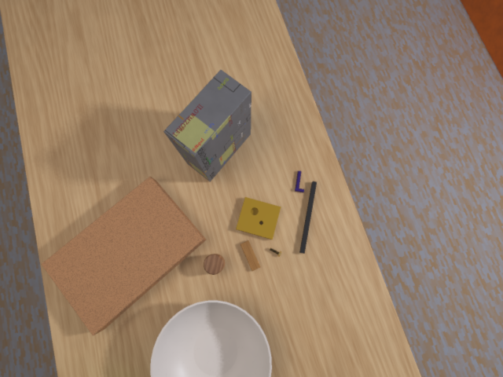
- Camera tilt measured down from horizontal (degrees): 78
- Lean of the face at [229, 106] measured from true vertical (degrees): 90
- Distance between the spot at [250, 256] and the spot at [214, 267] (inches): 2.8
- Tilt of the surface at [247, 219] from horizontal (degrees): 0
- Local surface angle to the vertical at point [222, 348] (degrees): 90
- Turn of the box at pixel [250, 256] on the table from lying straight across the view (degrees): 66
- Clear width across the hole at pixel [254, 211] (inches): 0.6
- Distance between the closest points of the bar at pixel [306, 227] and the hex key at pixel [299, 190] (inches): 0.5
